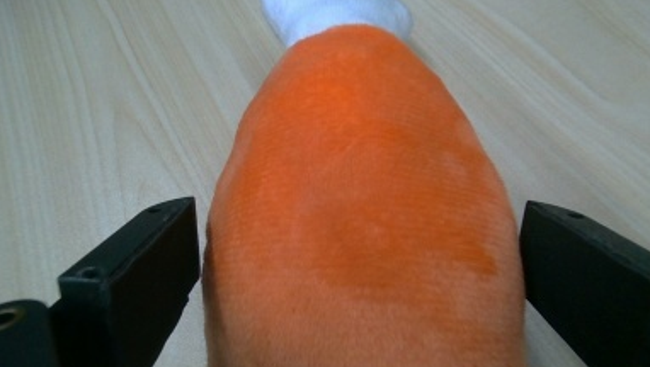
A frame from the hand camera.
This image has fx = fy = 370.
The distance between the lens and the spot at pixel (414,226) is 7.1cm.
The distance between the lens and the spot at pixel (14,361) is 4.7cm.
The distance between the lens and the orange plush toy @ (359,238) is 7.0cm.
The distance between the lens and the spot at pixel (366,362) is 6.3cm.
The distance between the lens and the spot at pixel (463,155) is 8.4cm.
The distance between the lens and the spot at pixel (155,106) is 15.4cm.
